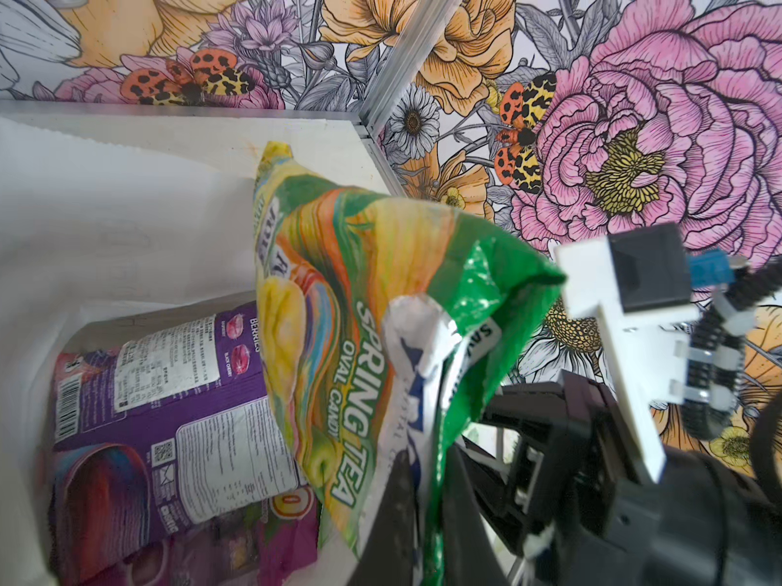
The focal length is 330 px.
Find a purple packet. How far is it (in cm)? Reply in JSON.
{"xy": [171, 448], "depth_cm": 20.1}
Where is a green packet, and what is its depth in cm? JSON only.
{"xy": [405, 300], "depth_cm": 8.4}
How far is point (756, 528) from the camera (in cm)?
11.5
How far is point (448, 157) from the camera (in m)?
0.605
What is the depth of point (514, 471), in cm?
15.5
